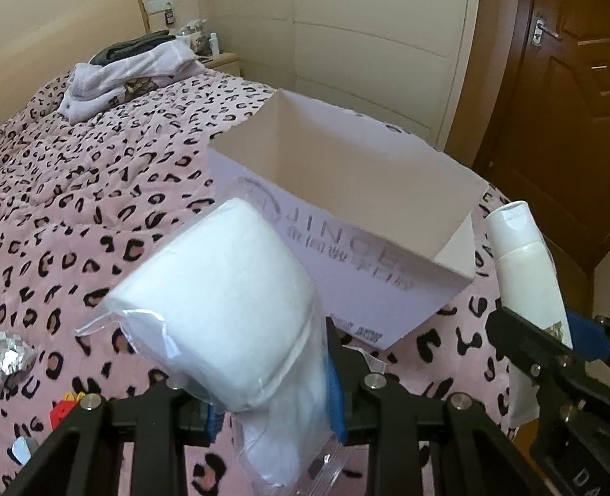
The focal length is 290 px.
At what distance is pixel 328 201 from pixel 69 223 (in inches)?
16.43

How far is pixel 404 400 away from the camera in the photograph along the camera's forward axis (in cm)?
7.1

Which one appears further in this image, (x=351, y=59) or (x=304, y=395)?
(x=351, y=59)

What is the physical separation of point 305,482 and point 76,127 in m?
1.015

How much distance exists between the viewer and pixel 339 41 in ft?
3.337

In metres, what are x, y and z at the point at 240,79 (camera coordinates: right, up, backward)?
(-0.188, 0.525, -0.789)

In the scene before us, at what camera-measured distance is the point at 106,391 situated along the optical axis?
0.730 ft

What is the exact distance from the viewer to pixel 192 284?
2.84 inches

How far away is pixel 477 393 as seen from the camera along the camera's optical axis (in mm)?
253

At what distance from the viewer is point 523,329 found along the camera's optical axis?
94 mm

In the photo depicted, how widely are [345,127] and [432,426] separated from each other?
0.229 m

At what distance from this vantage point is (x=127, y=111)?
2.229ft

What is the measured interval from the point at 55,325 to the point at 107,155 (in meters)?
0.394

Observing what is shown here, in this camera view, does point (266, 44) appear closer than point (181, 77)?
No

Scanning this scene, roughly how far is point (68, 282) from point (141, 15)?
174.6 cm

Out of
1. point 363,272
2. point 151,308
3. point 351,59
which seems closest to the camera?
point 151,308

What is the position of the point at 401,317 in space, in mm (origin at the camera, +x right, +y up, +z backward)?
(79, -56, -225)

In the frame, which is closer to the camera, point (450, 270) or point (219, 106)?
point (450, 270)

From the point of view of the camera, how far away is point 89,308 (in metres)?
0.276

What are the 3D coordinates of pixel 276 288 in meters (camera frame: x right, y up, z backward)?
(-0.008, -0.012, -0.085)

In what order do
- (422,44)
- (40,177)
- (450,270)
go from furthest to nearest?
(422,44) > (40,177) > (450,270)

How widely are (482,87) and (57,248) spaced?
159.4cm

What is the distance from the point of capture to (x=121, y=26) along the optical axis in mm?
1061
